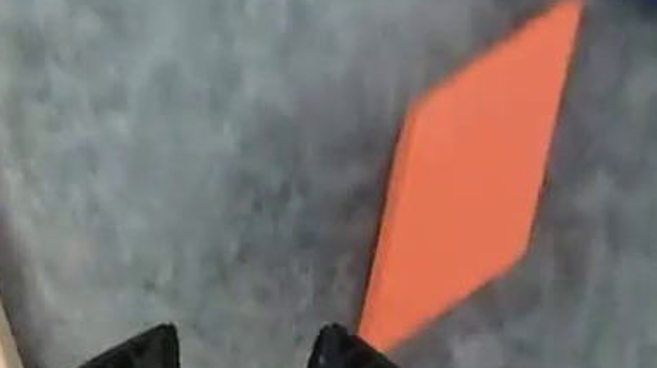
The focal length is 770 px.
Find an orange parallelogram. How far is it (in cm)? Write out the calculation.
Pixel: (468, 172)
Edges: (397, 153), (539, 187)
Span in pixels = √((539 − 397)² + (187 − 153)²) = 146 px
Physical span ≈ 2.6 cm
Depth = focal length × physical span / span in pixels = 770 × 2.6 / 146 = 13.7 cm
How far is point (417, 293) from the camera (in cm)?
14.4
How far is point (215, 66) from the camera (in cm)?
14.3
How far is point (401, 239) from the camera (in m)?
0.14
